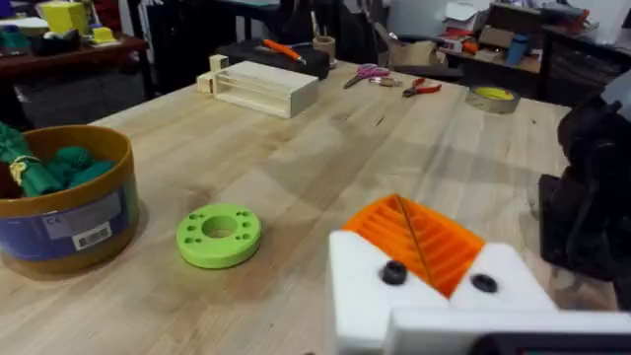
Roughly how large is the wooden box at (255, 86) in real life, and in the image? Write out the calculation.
Real size: about 21.5 cm
Opposite edges: (214, 77), (316, 101)
Apparent size = sqrt((316 - 214)^2 + (101 - 77)^2) = 105 px
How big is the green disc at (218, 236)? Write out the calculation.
Real size: about 8.5 cm
Opposite edges: (176, 236), (259, 236)
Apparent size = 259 - 176 = 83 px
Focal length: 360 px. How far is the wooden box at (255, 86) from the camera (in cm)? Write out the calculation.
Depth = focal length * real size / apparent size = 360 * 21.5 / 105 = 73.7 cm
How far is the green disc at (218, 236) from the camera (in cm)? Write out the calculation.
Depth = focal length * real size / apparent size = 360 * 8.5 / 83 = 36.9 cm
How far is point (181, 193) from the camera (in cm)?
46.3
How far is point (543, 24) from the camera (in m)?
1.854
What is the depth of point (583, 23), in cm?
182.7
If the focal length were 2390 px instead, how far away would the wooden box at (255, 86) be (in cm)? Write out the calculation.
Depth = focal length * real size / apparent size = 2390 * 21.5 / 105 = 489.4 cm
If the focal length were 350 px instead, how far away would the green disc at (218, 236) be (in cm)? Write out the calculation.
Depth = focal length * real size / apparent size = 350 * 8.5 / 83 = 35.8 cm
